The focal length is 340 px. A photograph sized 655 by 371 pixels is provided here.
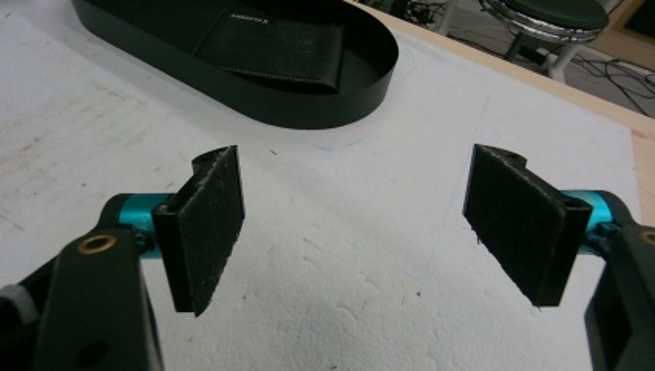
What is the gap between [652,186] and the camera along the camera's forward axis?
253mm

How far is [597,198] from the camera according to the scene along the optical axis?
0.084m

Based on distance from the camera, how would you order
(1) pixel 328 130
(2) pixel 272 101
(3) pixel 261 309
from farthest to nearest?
(1) pixel 328 130, (2) pixel 272 101, (3) pixel 261 309

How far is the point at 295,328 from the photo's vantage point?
153 mm

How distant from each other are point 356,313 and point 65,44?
0.292m

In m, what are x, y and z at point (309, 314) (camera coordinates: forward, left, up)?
(0.157, 0.008, -0.061)

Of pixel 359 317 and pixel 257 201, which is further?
pixel 257 201

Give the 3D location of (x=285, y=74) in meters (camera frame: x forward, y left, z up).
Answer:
(0.243, 0.030, 0.080)

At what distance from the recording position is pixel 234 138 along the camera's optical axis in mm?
221

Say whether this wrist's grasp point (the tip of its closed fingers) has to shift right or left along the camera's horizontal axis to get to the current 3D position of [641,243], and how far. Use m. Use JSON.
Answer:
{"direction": "right", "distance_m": 0.055}

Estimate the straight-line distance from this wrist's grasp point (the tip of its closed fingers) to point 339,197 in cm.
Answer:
9.1

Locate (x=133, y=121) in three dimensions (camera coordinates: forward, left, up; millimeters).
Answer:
(218, 126, 42)

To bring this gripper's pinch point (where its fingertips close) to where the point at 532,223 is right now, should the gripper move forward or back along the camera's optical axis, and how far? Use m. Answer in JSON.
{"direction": "back", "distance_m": 0.031}

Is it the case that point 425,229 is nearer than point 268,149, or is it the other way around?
point 425,229

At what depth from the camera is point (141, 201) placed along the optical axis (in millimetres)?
84

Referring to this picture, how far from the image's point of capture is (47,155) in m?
0.192

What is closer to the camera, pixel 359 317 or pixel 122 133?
pixel 359 317

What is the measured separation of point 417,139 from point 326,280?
0.131m

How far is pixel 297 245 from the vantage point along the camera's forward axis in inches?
7.07

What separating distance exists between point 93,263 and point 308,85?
0.201 metres

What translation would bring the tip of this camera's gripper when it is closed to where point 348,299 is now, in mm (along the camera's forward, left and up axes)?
(52, -2, -49)

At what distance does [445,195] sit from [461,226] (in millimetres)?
24

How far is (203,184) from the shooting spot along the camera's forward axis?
0.084m

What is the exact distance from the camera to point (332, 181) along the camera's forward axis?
21.0cm

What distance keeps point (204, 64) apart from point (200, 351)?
0.173 metres

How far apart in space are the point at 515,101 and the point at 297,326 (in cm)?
27.1

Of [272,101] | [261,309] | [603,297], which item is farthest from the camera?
[272,101]
